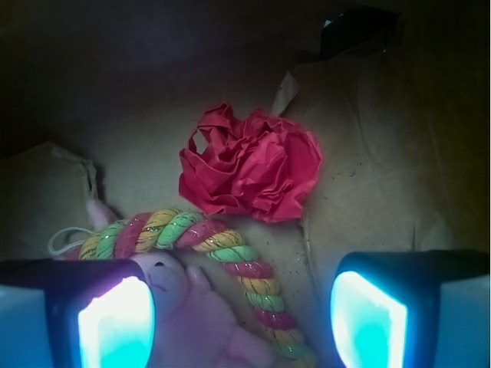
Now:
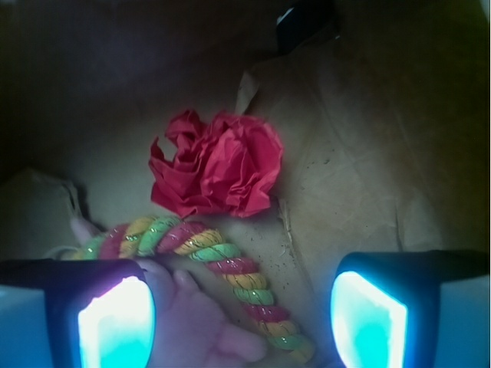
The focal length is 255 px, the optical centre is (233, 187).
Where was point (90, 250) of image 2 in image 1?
[106, 236]
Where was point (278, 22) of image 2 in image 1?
[324, 26]
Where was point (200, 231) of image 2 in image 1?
[222, 231]
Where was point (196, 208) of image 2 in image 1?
[223, 208]
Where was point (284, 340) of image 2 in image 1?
[289, 348]
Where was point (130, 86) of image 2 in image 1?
[165, 69]
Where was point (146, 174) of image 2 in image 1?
[169, 163]
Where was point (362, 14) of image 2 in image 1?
[421, 34]
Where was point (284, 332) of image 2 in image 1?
[291, 340]
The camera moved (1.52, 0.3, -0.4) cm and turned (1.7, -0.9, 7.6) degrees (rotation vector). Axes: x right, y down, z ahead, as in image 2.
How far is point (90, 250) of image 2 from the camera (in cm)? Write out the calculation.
In image 1: (106, 236)
Lens distortion: small
With the camera's turn undone = (106, 236) rotated by (-1.7, 0.9, -7.6) degrees = (118, 260)
Disparity in x = 118 - 90 = 28 px
Pixels from centre = 118 - 233 = -115 px
Depth = (focal length * move right - pixels from centre * move ahead) / disparity = (255 * 1.52 - (-115) * (-0.4)) / 28 = (387.6 - 46) / 28 = 341.6 / 28 = 12.2 cm
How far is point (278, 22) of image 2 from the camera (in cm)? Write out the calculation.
In image 1: (324, 26)
Lens distortion: too large to triangulate
Depth by eye ~ 13.9 cm
